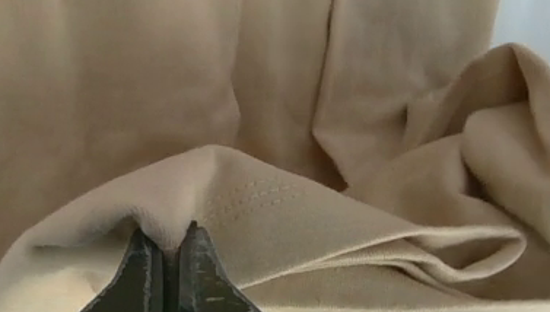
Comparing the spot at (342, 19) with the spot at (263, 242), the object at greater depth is the spot at (342, 19).
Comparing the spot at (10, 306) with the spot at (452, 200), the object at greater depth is the spot at (452, 200).
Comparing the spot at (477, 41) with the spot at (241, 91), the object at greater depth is the spot at (477, 41).
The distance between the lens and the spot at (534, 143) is 20.6 cm.
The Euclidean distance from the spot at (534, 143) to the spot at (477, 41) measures 11.4 cm.
